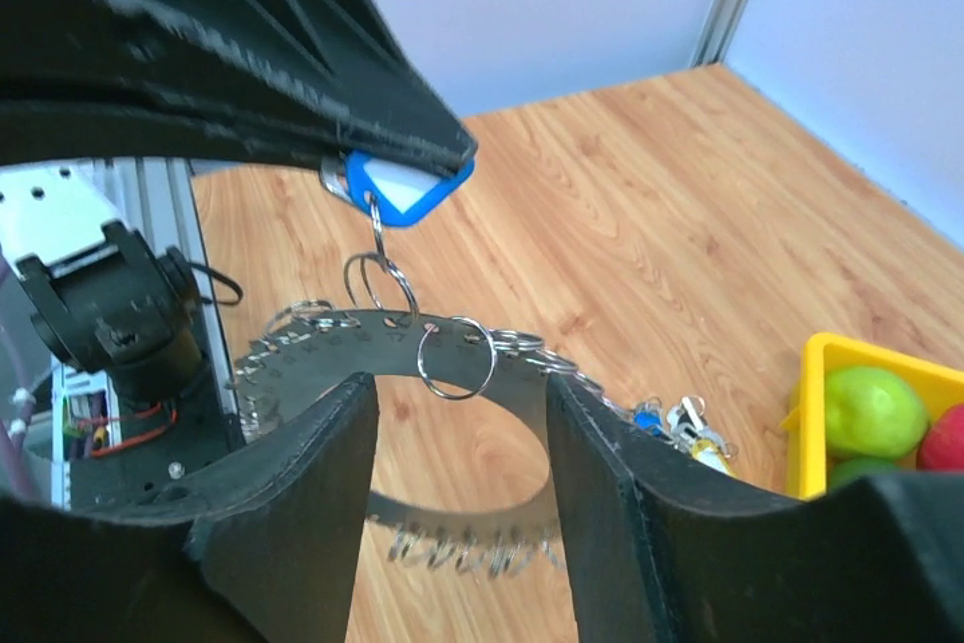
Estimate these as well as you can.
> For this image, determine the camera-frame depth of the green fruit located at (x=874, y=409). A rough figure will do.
388 millimeters
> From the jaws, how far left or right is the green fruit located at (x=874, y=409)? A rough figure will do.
Right: 285 millimeters
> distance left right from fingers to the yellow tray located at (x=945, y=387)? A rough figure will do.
Right: 354 millimeters
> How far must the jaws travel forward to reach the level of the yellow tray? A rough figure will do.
145 millimeters
